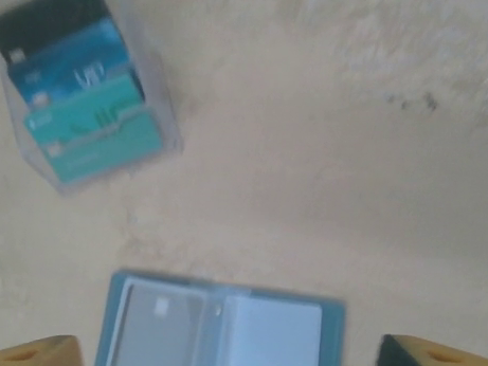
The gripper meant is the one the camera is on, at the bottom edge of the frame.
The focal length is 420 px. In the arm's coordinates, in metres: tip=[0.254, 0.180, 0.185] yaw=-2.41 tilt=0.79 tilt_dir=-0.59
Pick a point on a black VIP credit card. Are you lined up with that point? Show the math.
Black VIP credit card: pixel (34, 24)
Where the gripper would land if it went straight down: (301, 338)
Error right in the image ≈ -0.175 m
Error up in the image ≈ 0.215 m
Image right, in the arm's axes = (cos(yaw), sin(yaw)) = (cos(-2.41), sin(-2.41)) = (-0.744, -0.668)
Image up, in the arm's axes = (-sin(yaw), cos(yaw)) = (0.668, -0.744)
Move = error right × image right + error up × image up = -0.175 × (-0.744, -0.668) + 0.215 × (0.668, -0.744) = (0.274, -0.043) m
Goal = tip + move = (0.254, 0.180) + (0.274, -0.043) = (0.528, 0.137) m
Distance to move = √(0.274² + (-0.043)²) = 0.277 m
Lined up (within 0.02 m)? 0.277 ≥ 0.02, so no
